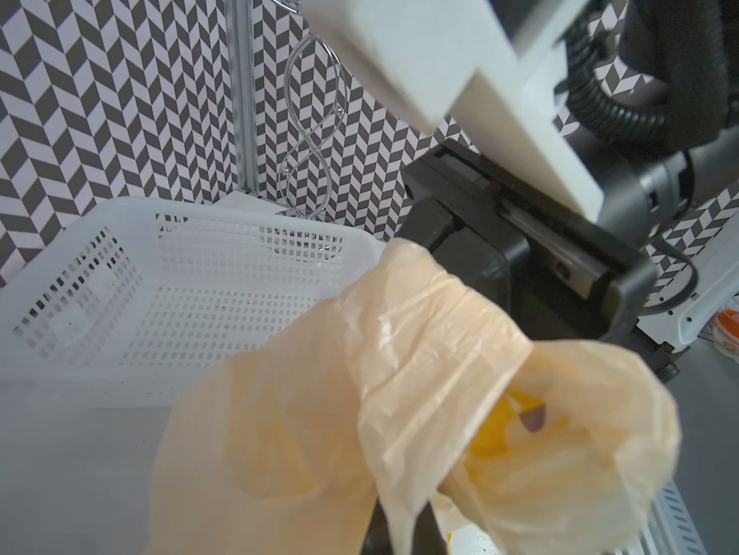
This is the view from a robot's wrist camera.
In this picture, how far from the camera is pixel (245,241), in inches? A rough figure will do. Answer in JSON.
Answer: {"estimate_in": 18}
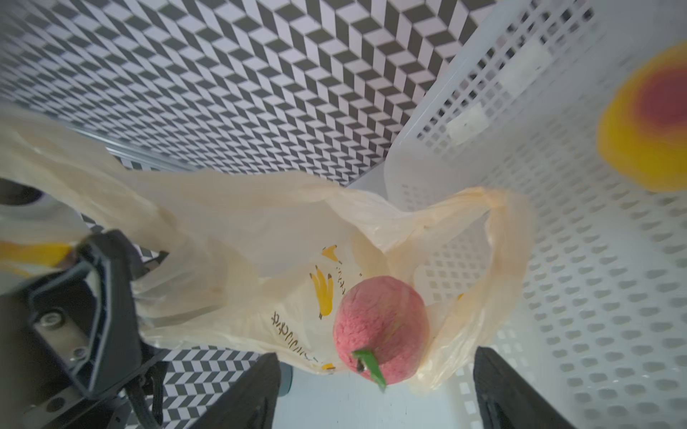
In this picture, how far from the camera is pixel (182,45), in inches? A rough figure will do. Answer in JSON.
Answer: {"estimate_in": 14}
